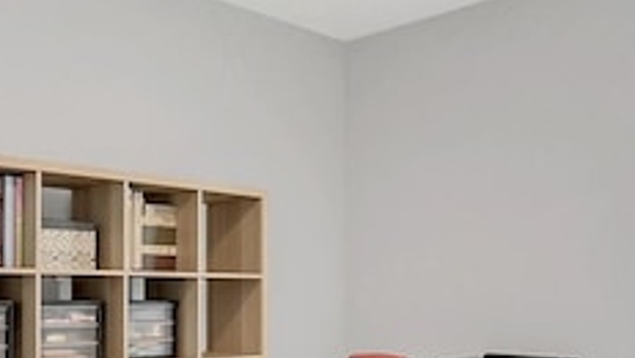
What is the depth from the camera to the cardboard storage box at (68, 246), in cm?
312.5
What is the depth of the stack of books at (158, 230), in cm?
346.0
